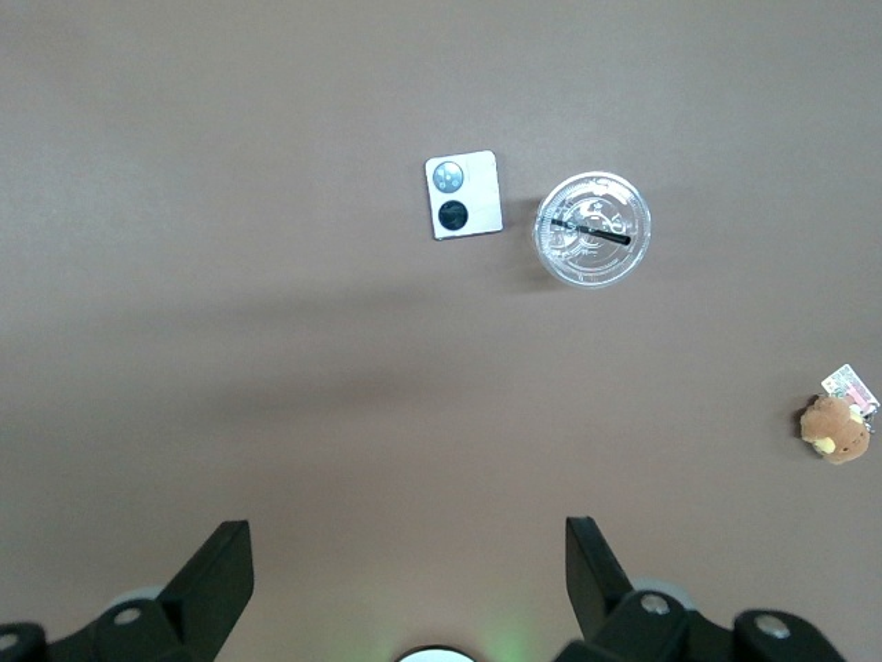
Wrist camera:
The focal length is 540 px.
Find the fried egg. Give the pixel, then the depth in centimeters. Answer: not in view
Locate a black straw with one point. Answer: 597,233
